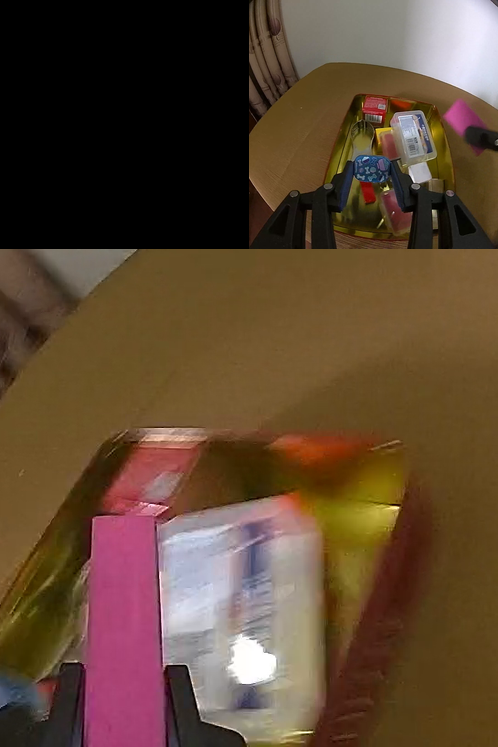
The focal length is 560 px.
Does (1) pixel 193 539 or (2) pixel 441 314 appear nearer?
(1) pixel 193 539

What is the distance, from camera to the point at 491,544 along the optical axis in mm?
231

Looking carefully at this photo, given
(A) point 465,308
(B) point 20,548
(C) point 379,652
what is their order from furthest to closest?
1. (B) point 20,548
2. (A) point 465,308
3. (C) point 379,652

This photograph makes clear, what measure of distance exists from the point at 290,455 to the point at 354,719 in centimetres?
12.2

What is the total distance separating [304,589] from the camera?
0.217m

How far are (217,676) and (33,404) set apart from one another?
42.4 centimetres

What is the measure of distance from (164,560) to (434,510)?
126 mm

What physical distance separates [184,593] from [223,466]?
7.4cm

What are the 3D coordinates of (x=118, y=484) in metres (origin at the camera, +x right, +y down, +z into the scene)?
(-0.073, -0.008, 0.309)

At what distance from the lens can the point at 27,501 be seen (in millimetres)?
431

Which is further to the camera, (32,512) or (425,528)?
(32,512)

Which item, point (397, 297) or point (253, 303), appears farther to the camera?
point (253, 303)

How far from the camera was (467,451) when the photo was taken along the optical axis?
0.265 m

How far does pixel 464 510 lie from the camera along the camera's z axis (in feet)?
0.810

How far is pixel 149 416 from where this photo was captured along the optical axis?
0.417 m

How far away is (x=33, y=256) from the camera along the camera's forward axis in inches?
35.32

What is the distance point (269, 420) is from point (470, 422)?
125 millimetres

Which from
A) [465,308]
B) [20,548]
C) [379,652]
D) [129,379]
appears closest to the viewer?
[379,652]

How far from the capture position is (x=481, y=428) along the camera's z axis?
10.59 inches

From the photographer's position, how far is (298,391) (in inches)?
13.88

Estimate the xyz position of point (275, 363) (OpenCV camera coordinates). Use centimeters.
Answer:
(2.0, -9.3, 38.5)

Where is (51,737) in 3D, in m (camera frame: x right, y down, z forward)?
(-0.032, 0.041, 0.085)
